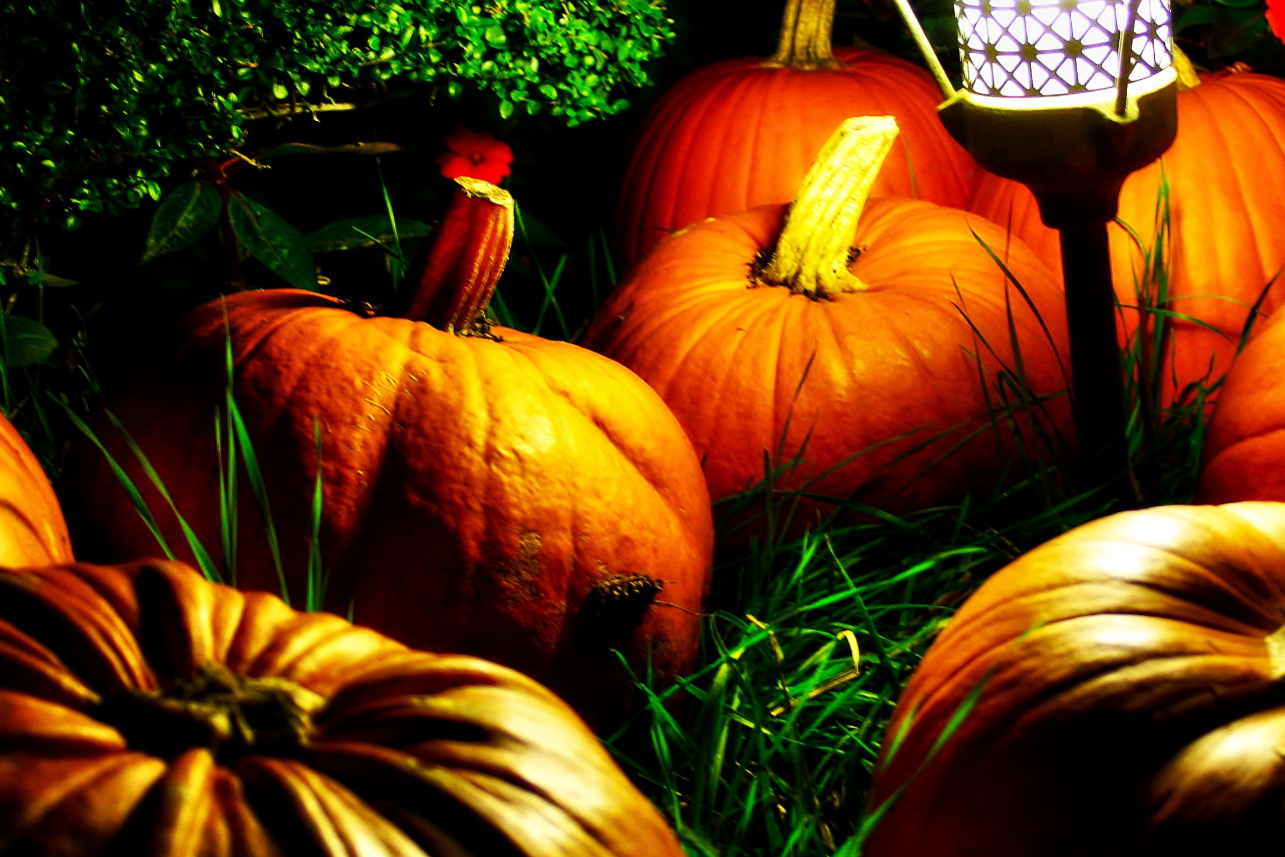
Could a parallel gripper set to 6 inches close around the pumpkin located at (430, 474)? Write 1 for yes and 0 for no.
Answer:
0
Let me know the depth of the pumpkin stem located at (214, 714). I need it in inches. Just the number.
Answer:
32
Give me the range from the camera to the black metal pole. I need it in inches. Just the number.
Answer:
50
